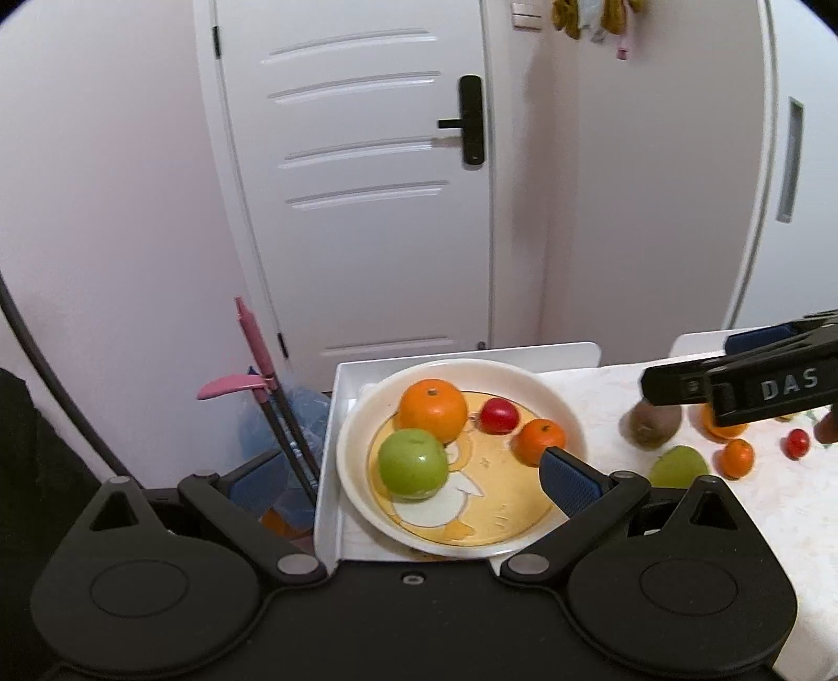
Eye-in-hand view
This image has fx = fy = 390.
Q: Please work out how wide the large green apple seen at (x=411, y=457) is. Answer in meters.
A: ~0.049 meters
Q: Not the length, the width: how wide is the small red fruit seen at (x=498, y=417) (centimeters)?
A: ~3.6 centimeters
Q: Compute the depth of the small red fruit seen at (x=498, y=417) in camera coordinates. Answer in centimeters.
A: ~32.6 centimeters
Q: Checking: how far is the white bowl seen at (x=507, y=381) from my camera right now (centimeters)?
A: ~36.5 centimeters
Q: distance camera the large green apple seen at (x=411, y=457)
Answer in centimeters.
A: ~26.4 centimeters
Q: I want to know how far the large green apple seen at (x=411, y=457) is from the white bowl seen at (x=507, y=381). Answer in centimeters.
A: ~14.4 centimeters
